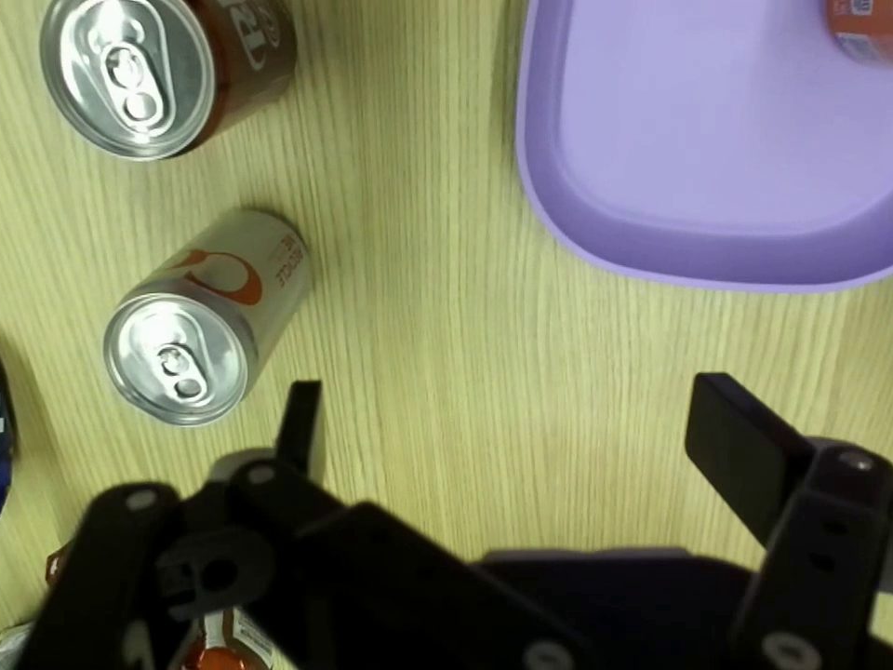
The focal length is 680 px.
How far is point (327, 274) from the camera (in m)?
0.335
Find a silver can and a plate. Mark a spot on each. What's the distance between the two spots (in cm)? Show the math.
Silver can: at (197, 324), depth ≈ 23.4 cm
Plate: at (742, 164), depth ≈ 28.8 cm
Offset across the image ≈ 22.7 cm
Depth offset = 28.8 − 23.4 = 5.4 cm
Distance = √(offset across the image² + depth offset²) = √(22.7² + 5.4²) = 23.3 cm
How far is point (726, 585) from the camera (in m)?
0.087
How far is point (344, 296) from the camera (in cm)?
33.9
